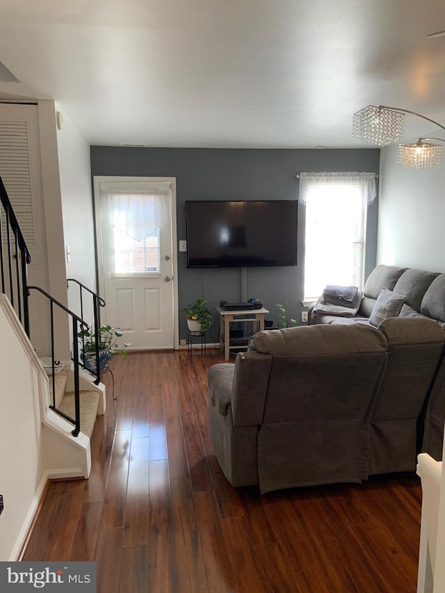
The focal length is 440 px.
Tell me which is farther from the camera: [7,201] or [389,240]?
[389,240]

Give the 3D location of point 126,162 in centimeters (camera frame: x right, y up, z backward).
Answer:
(-115, 162, -533)

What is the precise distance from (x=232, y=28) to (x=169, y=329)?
3941 mm

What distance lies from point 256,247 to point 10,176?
299 centimetres

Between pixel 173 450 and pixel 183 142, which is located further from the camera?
pixel 183 142

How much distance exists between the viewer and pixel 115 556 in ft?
6.65

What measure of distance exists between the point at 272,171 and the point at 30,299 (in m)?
3.42

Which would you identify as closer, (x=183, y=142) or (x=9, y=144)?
(x=9, y=144)

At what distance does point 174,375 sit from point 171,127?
8.28ft

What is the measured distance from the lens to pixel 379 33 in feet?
7.50

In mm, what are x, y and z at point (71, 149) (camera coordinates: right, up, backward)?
(-1388, 1353, -4074)

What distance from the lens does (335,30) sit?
2232 millimetres

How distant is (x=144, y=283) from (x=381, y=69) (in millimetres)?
3604

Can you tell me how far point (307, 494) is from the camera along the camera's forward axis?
250cm

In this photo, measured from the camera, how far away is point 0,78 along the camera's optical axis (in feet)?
10.5

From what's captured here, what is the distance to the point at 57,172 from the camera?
11.3ft

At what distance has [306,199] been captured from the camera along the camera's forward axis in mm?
5660

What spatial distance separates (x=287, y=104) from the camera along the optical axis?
3.58 metres

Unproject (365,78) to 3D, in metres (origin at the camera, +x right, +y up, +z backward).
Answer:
(0.97, 1.48, -3.00)

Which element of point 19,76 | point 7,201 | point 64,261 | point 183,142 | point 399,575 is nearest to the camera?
point 399,575

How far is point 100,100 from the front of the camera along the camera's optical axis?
343 cm

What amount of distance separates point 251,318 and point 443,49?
3446 mm

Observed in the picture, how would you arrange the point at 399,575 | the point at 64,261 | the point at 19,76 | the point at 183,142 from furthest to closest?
the point at 183,142, the point at 64,261, the point at 19,76, the point at 399,575
